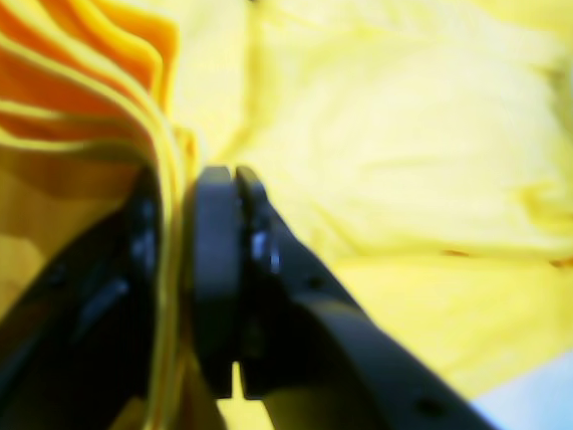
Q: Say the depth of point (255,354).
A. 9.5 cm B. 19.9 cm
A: A. 9.5 cm
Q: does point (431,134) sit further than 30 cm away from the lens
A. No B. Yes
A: A. No
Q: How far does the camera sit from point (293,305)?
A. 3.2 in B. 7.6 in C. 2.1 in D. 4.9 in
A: A. 3.2 in
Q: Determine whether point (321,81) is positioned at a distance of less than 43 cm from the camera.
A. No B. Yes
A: B. Yes
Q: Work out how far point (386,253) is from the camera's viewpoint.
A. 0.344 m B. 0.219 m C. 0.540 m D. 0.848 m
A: B. 0.219 m
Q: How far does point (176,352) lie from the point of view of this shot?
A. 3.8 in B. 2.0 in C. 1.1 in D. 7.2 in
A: A. 3.8 in
